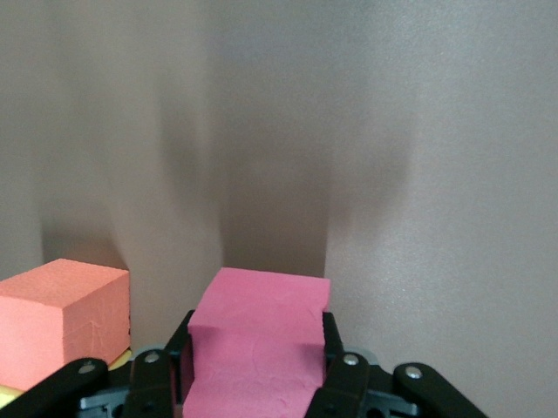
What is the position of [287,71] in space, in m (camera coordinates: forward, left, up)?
(0.189, -0.003, 0.079)

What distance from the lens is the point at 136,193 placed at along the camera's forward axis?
0.225 metres

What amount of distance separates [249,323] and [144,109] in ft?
0.501

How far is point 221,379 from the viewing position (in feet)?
0.443

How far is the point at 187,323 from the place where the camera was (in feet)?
0.472

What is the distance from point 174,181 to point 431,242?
16.0cm

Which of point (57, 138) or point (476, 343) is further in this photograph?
point (57, 138)

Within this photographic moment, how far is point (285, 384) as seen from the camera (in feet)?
0.429

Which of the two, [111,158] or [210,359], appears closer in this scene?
[210,359]

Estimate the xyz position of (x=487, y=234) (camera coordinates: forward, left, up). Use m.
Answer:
(0.184, -0.113, -0.012)

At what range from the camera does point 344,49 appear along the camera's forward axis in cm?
18.0

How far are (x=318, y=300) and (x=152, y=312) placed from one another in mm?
144

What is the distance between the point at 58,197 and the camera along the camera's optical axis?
23.9 centimetres

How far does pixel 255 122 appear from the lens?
199mm

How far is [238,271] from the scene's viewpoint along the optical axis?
0.178 meters

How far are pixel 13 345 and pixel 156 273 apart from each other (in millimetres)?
87

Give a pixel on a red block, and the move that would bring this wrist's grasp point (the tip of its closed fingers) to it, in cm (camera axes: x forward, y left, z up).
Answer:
[260, 347], offset (-3.5, -0.2, 1.0)

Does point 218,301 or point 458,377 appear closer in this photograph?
point 218,301
